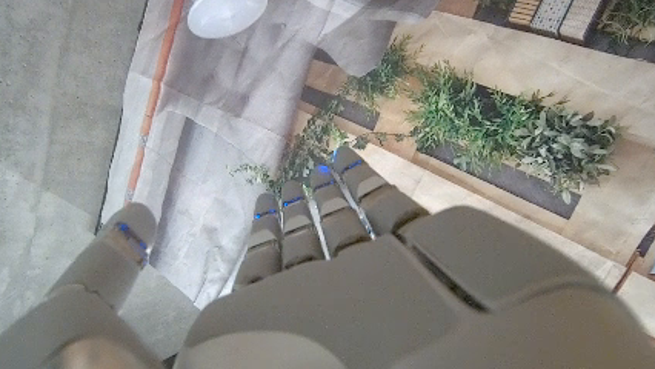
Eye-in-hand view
From the camera's point of view, which is nearer: point (168, 354) or point (531, 5)?
That's point (531, 5).
Which is further into the scene, point (114, 126) or point (474, 185)?
The farther one is point (114, 126).
How far into the scene is point (94, 212), counting from the camera? In millimeters, please.
It's roughly 1015 millimetres from the lens.
